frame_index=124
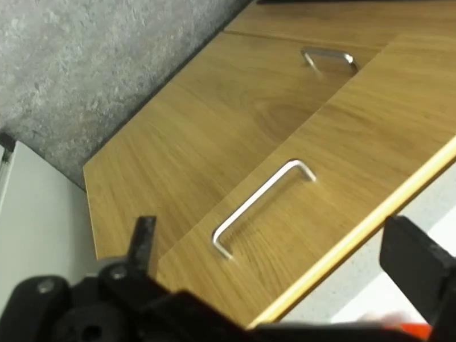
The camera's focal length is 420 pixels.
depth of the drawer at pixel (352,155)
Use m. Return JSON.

{"estimate_m": 0.364}

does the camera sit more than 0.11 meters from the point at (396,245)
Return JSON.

{"estimate": true}

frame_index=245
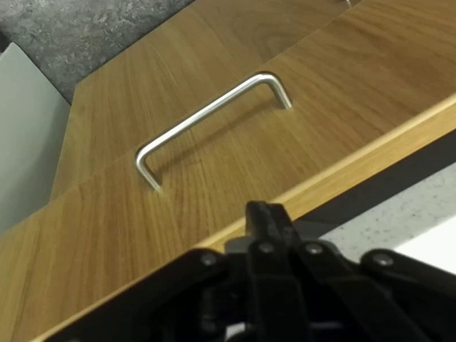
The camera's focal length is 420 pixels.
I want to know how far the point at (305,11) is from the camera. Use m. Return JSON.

{"estimate_m": 0.498}

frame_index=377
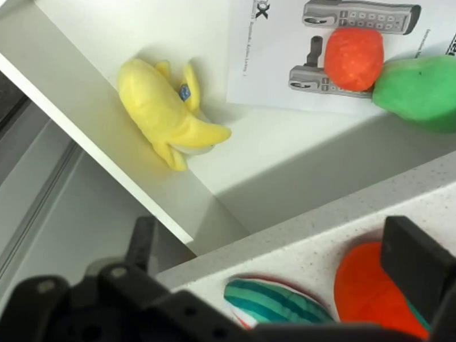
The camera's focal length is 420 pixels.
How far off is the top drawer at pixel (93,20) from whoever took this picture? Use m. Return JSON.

{"estimate_m": 0.416}

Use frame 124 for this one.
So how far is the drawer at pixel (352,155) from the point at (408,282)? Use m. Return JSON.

{"estimate_m": 0.227}

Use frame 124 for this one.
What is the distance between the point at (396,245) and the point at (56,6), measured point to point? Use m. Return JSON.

{"estimate_m": 0.994}

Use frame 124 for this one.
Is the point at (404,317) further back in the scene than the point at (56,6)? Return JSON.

{"estimate": false}

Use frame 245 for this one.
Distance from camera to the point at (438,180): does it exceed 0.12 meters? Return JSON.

{"estimate": true}

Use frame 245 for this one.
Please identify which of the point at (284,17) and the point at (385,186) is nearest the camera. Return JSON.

{"estimate": "point at (385,186)"}

